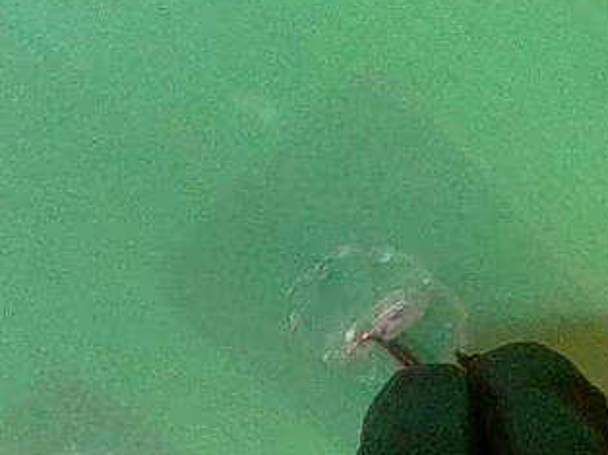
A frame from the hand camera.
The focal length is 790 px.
farther from camera: the spot at (465, 95) or the spot at (78, 227)? spot at (78, 227)
What's nearer the camera in this picture, the spot at (545, 105) or the spot at (262, 314)? spot at (545, 105)
I need to know: is the spot at (140, 328) nearer the camera than the spot at (384, 264) is? no
I'd like the distance from the camera to the spot at (24, 394). I need it in centimeters. Just the number. 17.6
